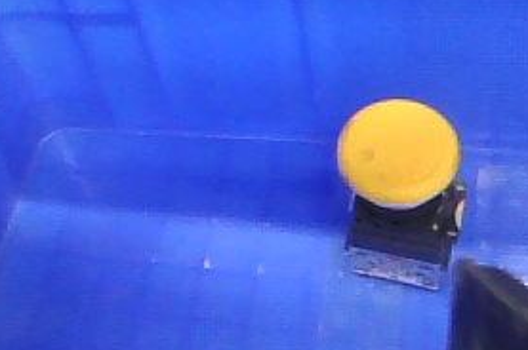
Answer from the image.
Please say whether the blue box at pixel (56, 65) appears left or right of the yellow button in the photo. left
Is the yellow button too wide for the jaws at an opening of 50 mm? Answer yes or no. no
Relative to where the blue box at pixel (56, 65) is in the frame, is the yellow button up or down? down
